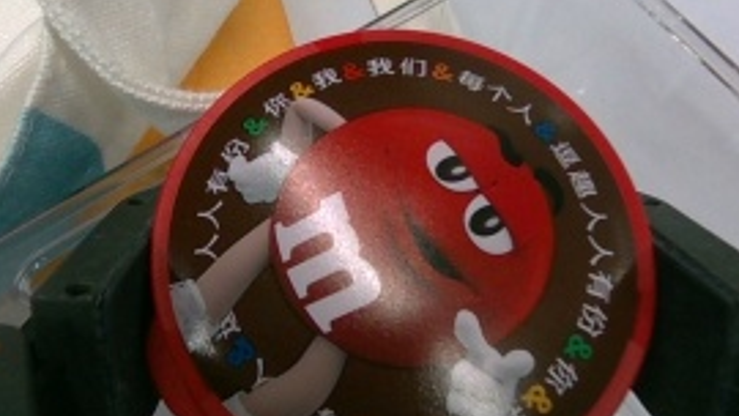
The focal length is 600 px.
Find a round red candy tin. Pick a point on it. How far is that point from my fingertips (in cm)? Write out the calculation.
Where the fingertips would meet: at (382, 228), depth: about 11.2 cm
Round red candy tin: at (403, 272), depth: about 7.8 cm
Forward = object depth - fingertip depth = 7.8 - 11.2 = -3.4 cm
Right of the fingertips: about 0.0 cm
Down from the fingertips: about 0.3 cm
Straight-line distance = sqrt(forward^2 + right^2 + down^2) = sqrt((-3.4)^2 + 0.0^2 + 0.3^2) = 3.4 cm
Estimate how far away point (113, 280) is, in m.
0.070
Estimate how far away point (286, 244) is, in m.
0.079
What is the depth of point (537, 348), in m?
0.076
